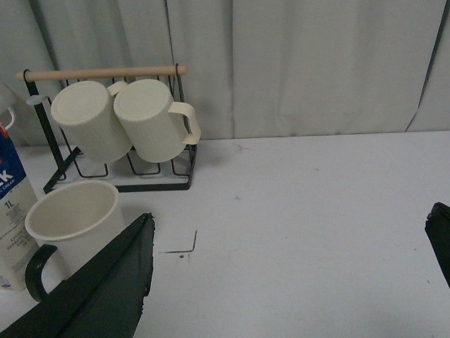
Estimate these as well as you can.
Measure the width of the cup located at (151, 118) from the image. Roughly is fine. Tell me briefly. Edge to edge, the cup located at (151, 118) spans 9cm.
